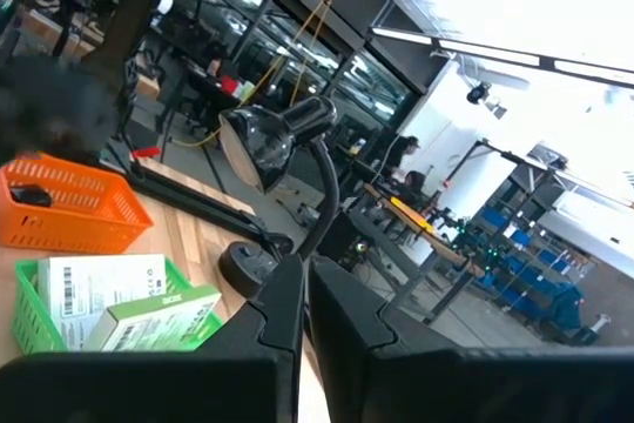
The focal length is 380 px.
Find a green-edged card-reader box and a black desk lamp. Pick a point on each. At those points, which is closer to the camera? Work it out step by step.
Green-edged card-reader box: pixel (152, 323), depth ~ 28.4 cm
Black desk lamp: pixel (263, 134), depth ~ 51.5 cm
Depths: 28.4 < 51.5
Answer: green-edged card-reader box
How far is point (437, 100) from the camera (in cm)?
446.8
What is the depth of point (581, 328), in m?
3.871
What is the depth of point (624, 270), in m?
3.711
